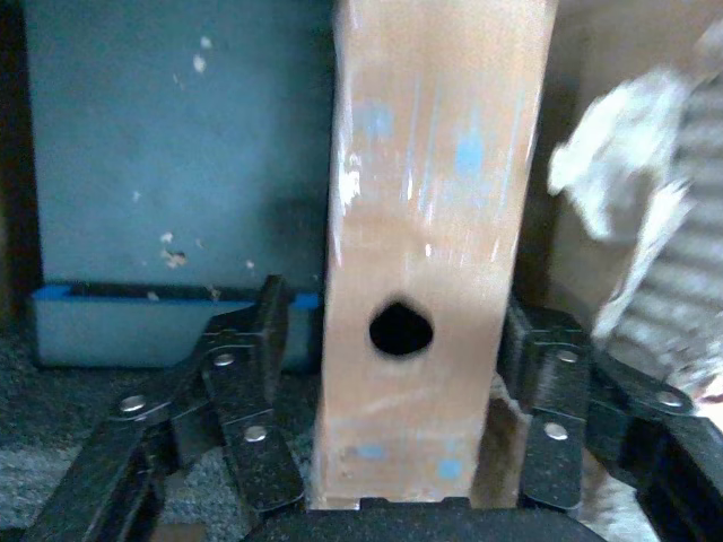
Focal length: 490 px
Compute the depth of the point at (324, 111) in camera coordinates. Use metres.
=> roughly 0.204 metres
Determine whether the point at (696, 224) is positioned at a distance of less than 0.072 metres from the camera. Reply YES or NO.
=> NO
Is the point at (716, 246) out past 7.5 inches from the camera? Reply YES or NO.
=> NO
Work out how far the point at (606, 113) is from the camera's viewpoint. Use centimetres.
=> roughly 12.7 centimetres
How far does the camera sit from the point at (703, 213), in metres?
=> roughly 0.117 metres
